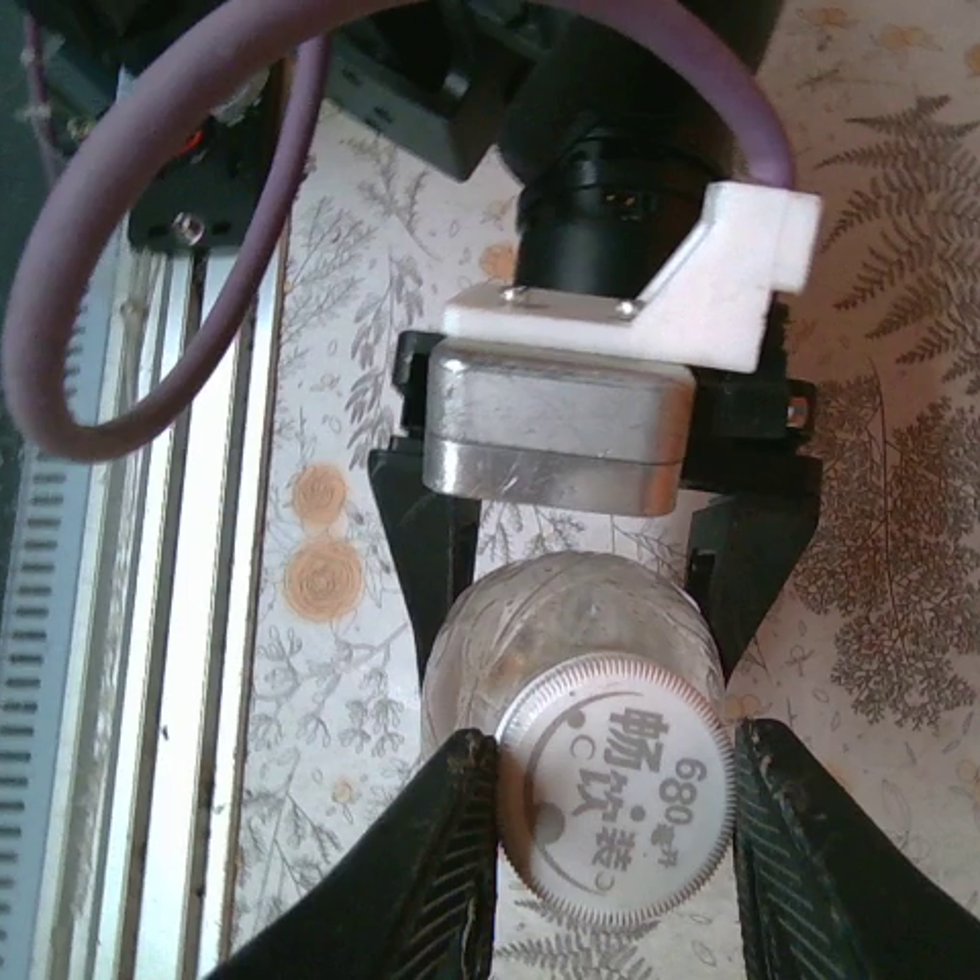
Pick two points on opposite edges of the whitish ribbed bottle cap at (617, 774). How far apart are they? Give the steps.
Physical size ≈ 3.2 cm
Edges: (602, 651), (635, 923)
Size in pixels = sqrt((635 - 602)^2 + (923 - 651)^2) = 274 px
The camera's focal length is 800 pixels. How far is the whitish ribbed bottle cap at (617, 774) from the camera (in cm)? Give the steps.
Distance = focal length * physical size / size in pixels = 800 * 3.2 / 274 = 9.3 cm
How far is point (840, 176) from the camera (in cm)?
37.6
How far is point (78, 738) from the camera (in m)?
0.367
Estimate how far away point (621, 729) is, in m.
0.092
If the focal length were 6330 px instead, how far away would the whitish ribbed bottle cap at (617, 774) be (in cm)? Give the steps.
Distance = focal length * physical size / size in pixels = 6330 * 3.2 / 274 = 73.9 cm
